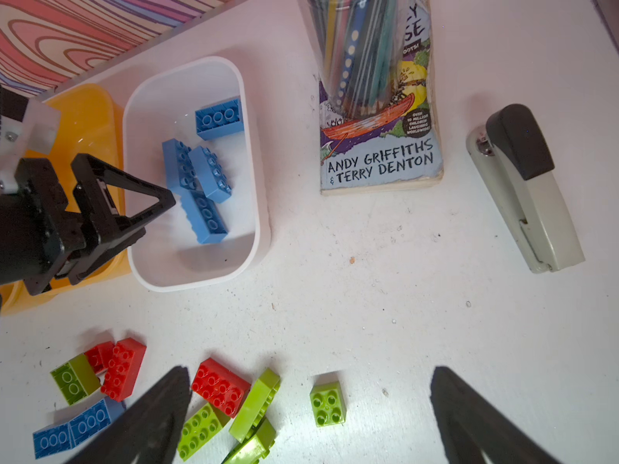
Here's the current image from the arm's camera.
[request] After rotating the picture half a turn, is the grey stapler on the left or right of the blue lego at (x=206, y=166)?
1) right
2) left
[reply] 2
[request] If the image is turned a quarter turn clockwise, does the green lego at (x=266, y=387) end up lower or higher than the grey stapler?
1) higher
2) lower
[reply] 1
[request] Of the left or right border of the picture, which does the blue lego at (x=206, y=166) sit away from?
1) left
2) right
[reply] 2
